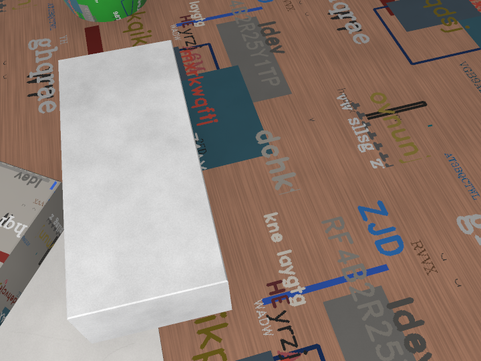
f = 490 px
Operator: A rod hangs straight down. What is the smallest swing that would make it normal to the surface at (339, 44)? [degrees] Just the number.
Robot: 0
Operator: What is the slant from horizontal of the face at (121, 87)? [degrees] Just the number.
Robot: 0
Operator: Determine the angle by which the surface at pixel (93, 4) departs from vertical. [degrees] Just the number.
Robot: 8
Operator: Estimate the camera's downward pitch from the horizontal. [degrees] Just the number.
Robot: 56
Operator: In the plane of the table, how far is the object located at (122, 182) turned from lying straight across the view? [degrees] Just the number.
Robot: 77
